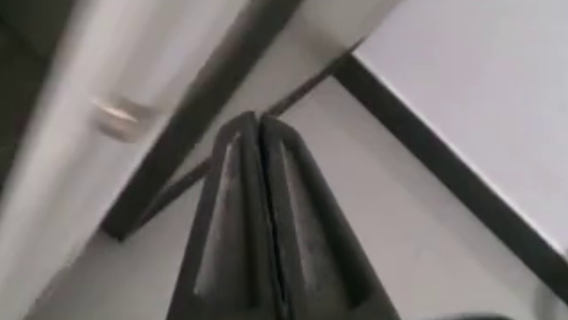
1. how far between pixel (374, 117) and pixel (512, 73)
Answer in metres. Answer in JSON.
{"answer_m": 0.31}
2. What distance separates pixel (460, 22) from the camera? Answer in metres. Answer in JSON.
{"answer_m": 1.27}
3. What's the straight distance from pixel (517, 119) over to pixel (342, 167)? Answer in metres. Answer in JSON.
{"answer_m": 0.40}
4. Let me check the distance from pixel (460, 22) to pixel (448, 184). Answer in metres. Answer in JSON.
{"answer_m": 0.39}
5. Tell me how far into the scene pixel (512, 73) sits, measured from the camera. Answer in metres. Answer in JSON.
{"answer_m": 1.28}
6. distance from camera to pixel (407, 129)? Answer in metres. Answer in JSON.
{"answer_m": 1.42}
